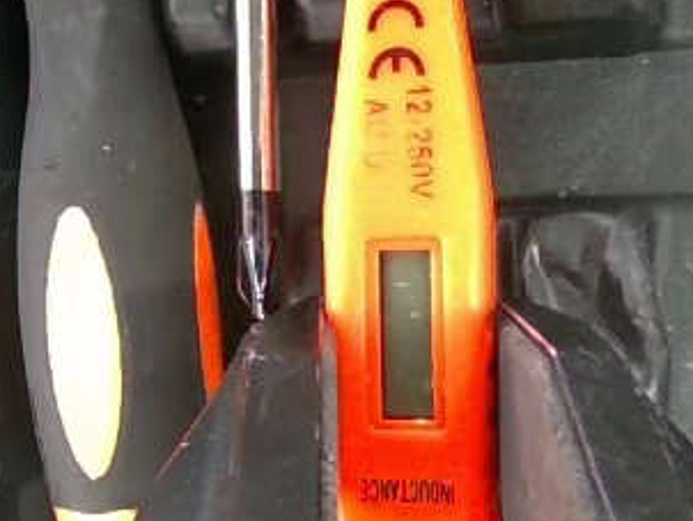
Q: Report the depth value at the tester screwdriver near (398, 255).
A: Around 0.088 m.
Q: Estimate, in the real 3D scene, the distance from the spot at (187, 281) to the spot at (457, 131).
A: Around 0.037 m.
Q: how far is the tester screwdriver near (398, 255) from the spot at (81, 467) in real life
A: Around 0.046 m.
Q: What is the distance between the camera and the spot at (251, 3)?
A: Around 0.103 m.
